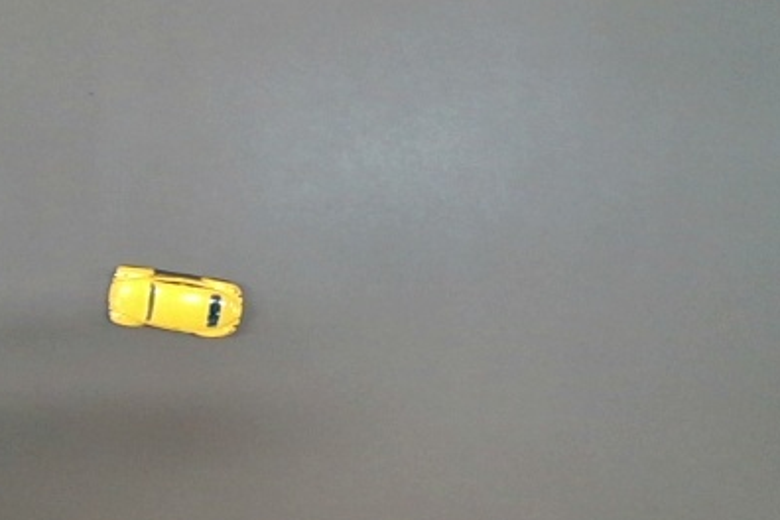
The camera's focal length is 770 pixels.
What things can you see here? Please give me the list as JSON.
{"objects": ["yellow toy car", "plain grey surface"]}
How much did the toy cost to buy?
Can't tell from the photo.
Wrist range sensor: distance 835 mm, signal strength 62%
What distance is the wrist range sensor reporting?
The wrist range sensor is reporting a distance of 835 mm.
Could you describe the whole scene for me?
A small yellow toy car sits on a plain grey surface, seen from above, toward the left of the view. The rest of the surface is empty, with a soft bright patch near the top and a darker shadowy area at the lower left.
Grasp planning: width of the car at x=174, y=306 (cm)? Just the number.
4.3
